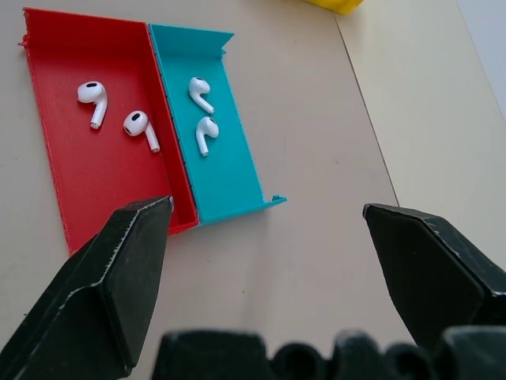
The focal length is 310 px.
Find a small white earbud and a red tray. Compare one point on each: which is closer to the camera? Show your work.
Small white earbud: at (206, 127), depth ≈ 24.5 cm
Red tray: at (104, 169), depth ≈ 20.6 cm
Depths: 20.6 < 24.5
Closer to the camera: red tray
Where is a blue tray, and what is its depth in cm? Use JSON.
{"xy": [224, 178], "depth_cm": 25.0}
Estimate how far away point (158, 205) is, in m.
0.089
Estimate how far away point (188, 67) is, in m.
0.262
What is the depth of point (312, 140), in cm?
31.7
